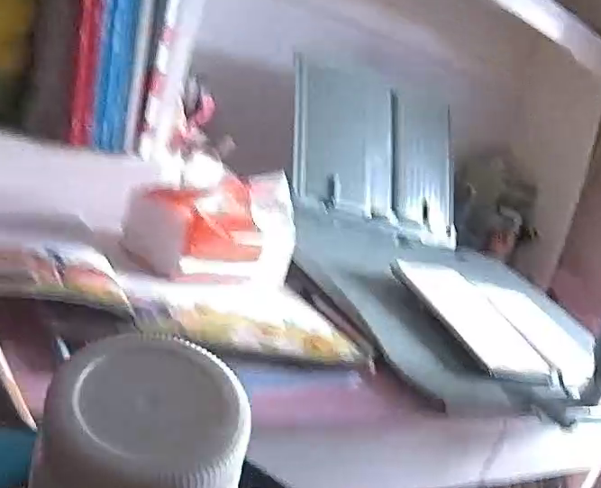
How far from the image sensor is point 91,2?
23.40 inches

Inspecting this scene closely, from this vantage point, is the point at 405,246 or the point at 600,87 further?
the point at 600,87

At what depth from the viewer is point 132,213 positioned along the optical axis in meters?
0.559

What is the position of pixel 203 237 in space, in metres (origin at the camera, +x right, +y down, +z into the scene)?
(-0.076, -0.005, 0.522)

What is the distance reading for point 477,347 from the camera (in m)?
0.578

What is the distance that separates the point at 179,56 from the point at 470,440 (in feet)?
1.520

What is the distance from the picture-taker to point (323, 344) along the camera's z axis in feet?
1.643

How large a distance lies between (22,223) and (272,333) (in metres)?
0.241

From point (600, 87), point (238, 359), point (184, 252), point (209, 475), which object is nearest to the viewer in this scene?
point (209, 475)

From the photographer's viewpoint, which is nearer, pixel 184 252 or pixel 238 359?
pixel 238 359

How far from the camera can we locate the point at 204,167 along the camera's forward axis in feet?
1.772

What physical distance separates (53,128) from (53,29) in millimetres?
102

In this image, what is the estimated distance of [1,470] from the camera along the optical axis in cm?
28.6

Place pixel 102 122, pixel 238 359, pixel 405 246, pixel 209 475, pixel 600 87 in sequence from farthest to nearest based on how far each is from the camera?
1. pixel 600 87
2. pixel 405 246
3. pixel 102 122
4. pixel 238 359
5. pixel 209 475

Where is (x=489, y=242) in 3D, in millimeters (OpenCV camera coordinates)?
(331, -10, 1137)

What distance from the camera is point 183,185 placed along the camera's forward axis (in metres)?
0.548

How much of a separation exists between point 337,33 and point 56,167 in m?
0.514

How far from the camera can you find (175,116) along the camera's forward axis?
698 mm

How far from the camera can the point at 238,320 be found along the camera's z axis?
18.94 inches

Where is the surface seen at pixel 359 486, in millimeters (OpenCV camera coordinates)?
(51, 186, 501)

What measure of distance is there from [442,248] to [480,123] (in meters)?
0.363

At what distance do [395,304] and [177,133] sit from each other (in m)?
0.298

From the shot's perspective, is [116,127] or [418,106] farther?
[418,106]
